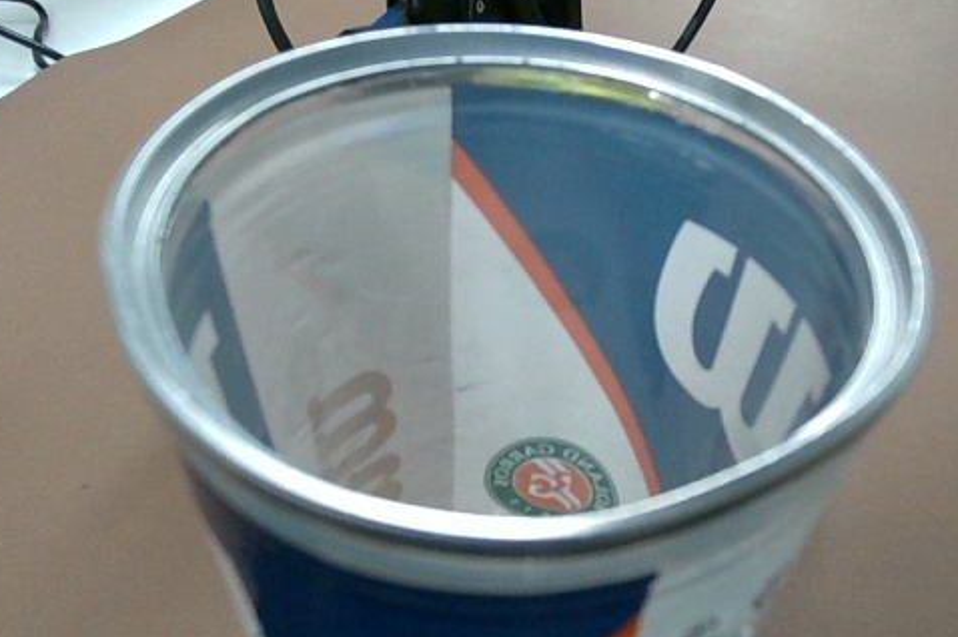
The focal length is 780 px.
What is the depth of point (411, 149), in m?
0.138
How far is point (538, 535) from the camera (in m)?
0.071
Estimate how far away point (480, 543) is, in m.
0.070
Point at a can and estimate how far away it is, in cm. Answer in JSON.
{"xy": [518, 327], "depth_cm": 15.9}
